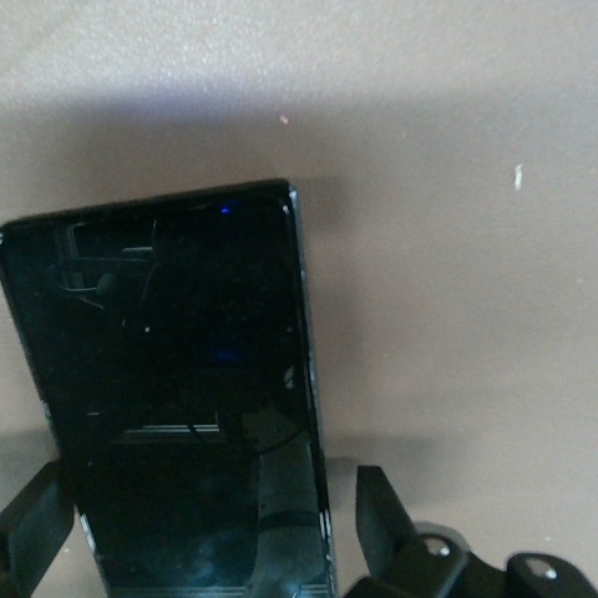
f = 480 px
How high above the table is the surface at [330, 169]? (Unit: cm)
0.0

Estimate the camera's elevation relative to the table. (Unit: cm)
11.5

